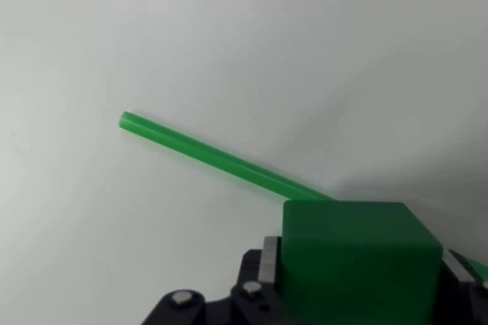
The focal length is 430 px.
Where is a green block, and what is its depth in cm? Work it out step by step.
Pixel: (361, 251)
Edge pixels: (282, 273), (435, 284)
Span in pixels = √((435 − 282)² + (284 − 273)²) = 153 px
True span ≈ 5.2 cm
Depth = focal length × true span ÷ span in pixels = 430 × 5.2 ÷ 153 = 14.6 cm
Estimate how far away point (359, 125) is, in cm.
18.7
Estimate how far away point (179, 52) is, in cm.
18.6
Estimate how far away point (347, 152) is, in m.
0.191
